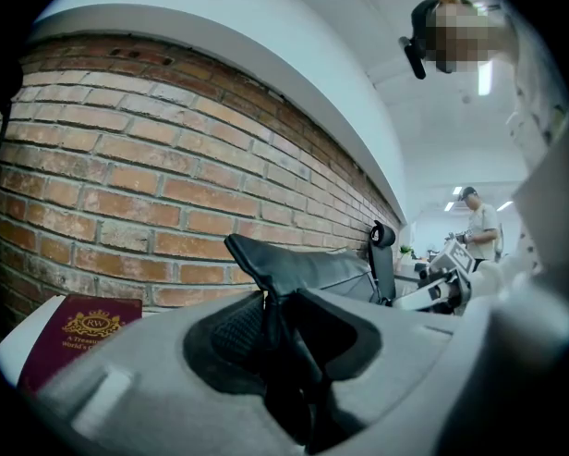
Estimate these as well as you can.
<question>am i right that pixel (356, 213) is further from camera than pixel (272, 187)
A) No B) Yes</question>
<answer>B) Yes</answer>
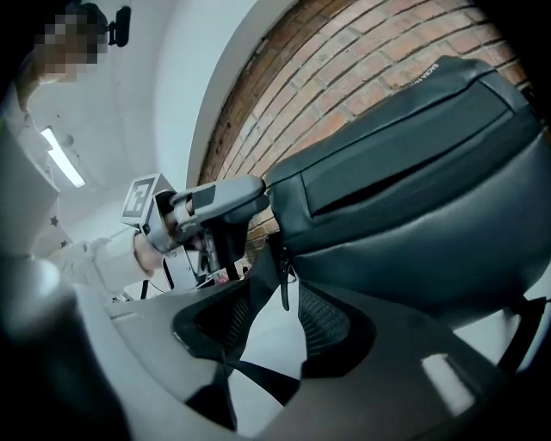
<question>am i right that pixel (277, 199) is further from camera than pixel (277, 98)
A) Yes B) No</question>
<answer>B) No</answer>
